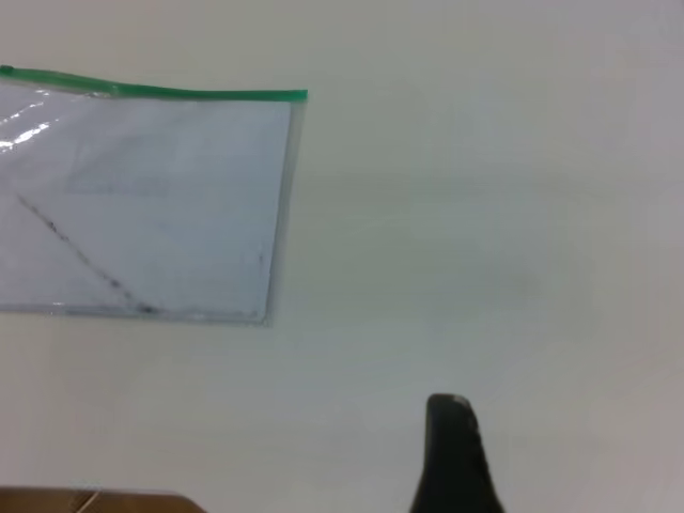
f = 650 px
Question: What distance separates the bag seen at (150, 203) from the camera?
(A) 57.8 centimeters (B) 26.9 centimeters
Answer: (A) 57.8 centimeters

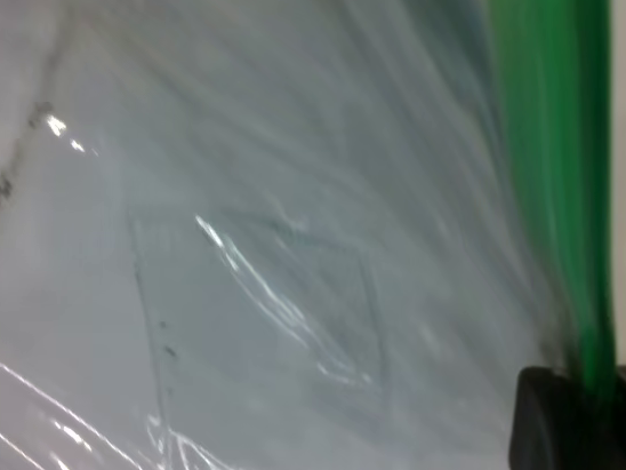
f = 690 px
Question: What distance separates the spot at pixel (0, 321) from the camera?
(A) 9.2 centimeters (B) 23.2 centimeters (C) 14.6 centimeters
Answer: (B) 23.2 centimeters

